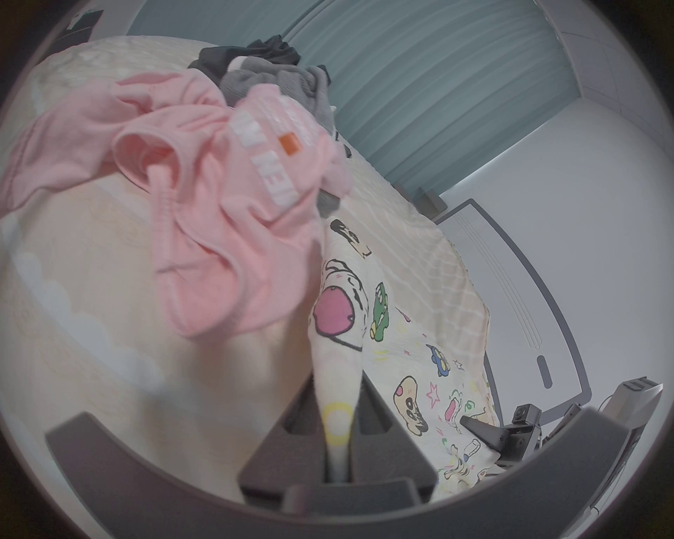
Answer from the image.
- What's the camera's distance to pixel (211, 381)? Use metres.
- 0.073 m
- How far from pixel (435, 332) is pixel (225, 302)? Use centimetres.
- 37.3 cm
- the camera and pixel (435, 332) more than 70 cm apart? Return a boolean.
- false
